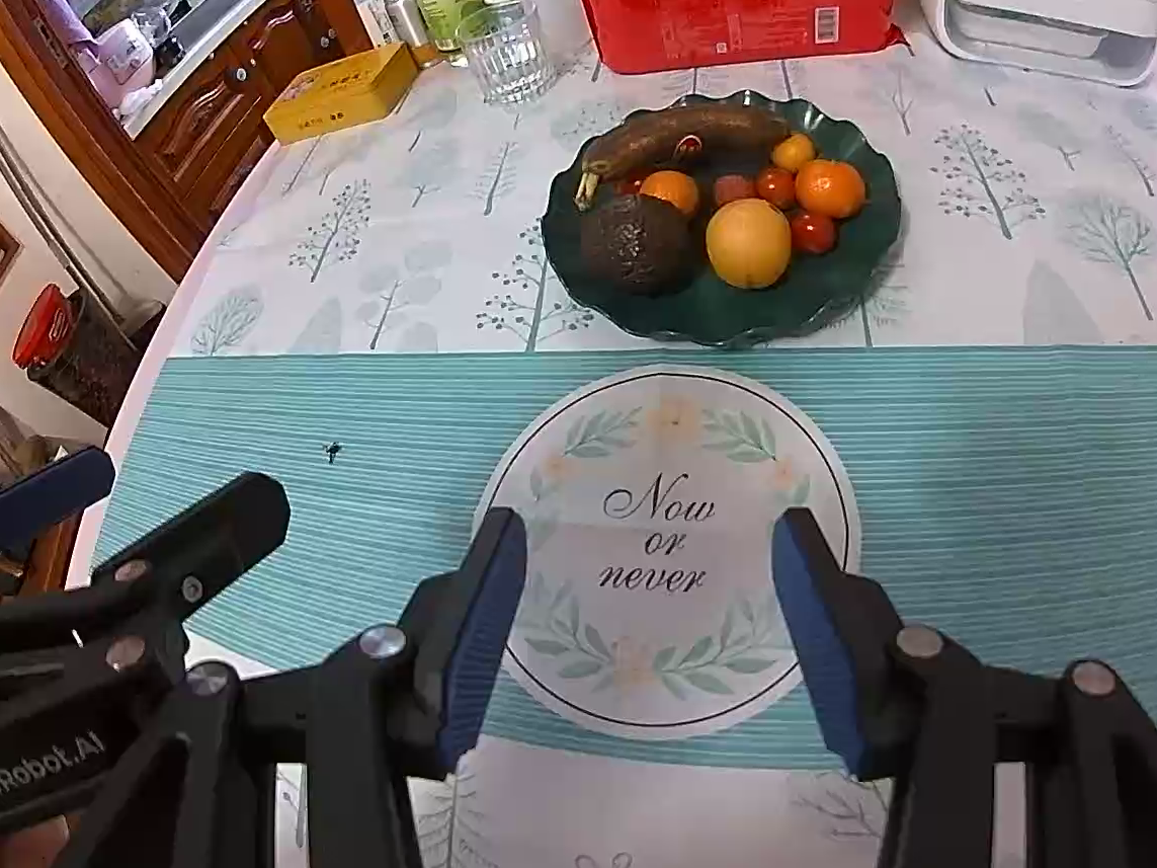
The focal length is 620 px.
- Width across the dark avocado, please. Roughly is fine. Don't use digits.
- Six centimetres
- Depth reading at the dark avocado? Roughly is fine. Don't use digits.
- Thirty-five centimetres
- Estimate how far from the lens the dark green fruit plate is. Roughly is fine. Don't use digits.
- Thirty-seven centimetres
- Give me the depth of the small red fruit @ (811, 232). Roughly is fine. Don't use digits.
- Thirty-seven centimetres
